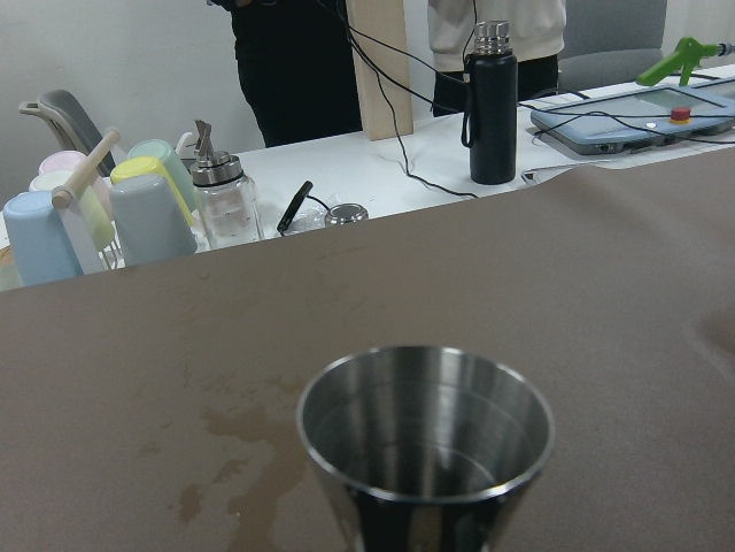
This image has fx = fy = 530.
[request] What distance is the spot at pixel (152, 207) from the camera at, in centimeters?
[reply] 52.6 cm
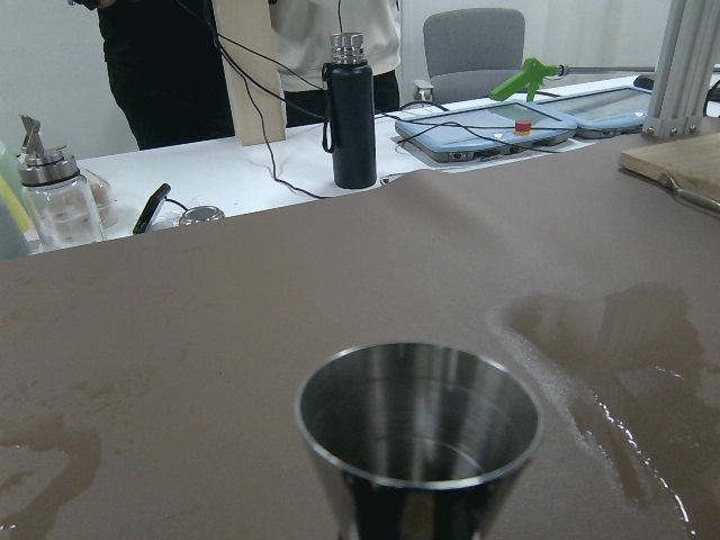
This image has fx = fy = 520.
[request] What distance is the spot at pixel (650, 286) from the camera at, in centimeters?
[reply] 37.2 cm
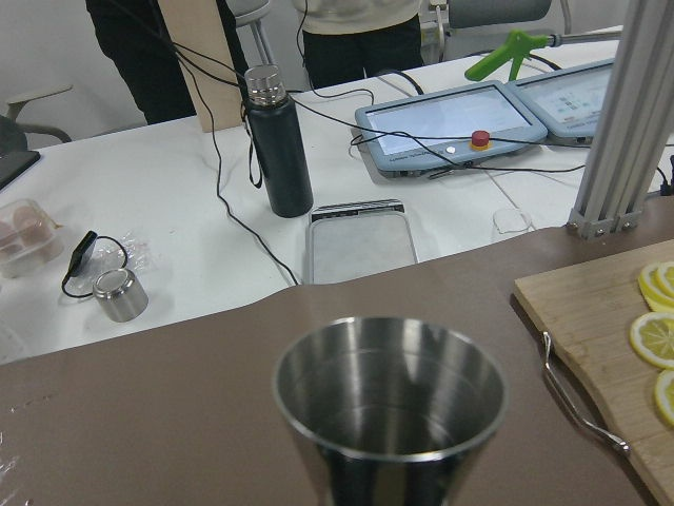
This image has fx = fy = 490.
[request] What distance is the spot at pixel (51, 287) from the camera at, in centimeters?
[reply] 72.1 cm
